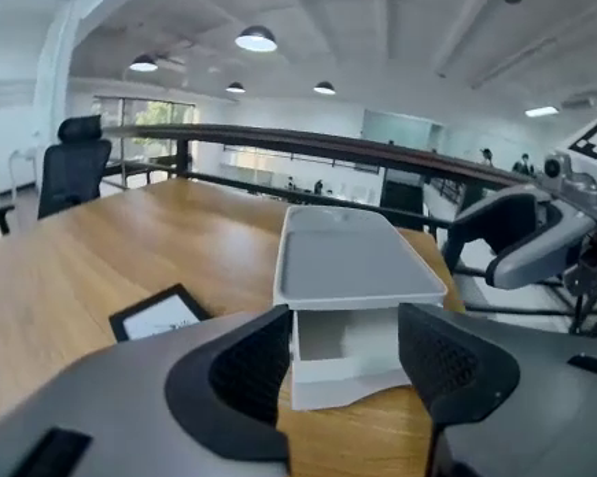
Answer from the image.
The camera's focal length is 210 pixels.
Q1. Determine whether the surface at (409, 162) is positioned at a distance of less than 300mm from the camera.
A1. no

Q2. How far is it from the surface at (449, 306) over to the surface at (485, 214) (mm)?
A2. 231mm

Q3. Check whether the distance from the camera to the surface at (449, 306) exceeds 190mm.
A3. yes

